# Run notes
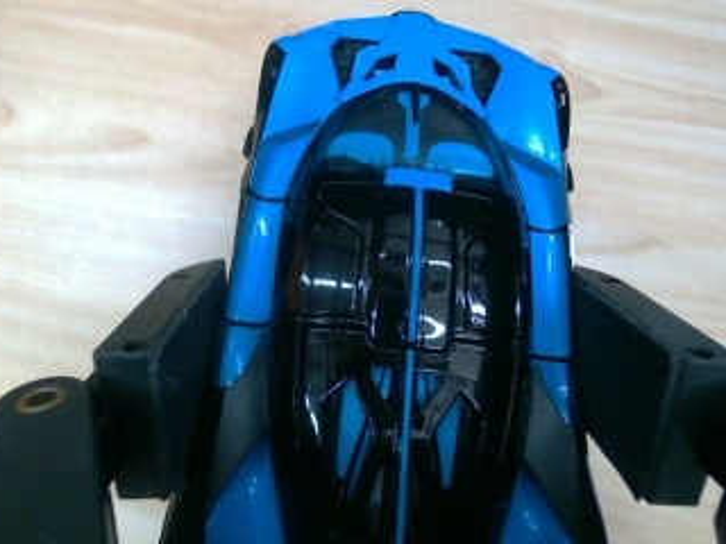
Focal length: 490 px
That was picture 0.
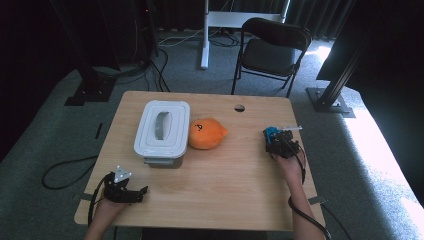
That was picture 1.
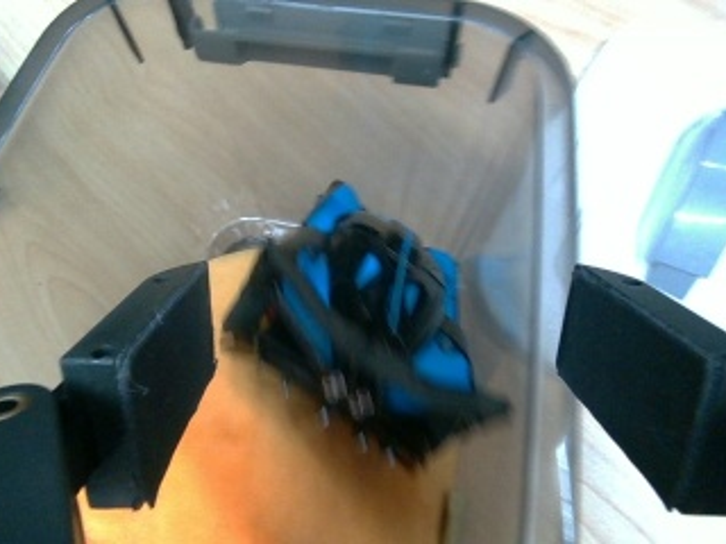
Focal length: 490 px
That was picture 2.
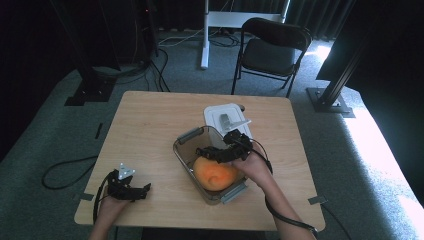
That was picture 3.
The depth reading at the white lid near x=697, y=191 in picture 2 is 9 in.
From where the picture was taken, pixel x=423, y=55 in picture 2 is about 6 in away.
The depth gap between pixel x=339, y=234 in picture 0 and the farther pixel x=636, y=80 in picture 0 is 5 in.
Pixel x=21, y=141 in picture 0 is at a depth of 7 in.
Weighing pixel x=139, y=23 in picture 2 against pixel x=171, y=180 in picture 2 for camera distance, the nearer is pixel x=139, y=23 in picture 2.
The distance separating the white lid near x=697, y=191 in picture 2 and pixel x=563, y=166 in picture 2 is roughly 5 in.
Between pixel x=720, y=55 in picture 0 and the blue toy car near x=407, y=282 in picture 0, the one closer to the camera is the blue toy car near x=407, y=282 in picture 0.
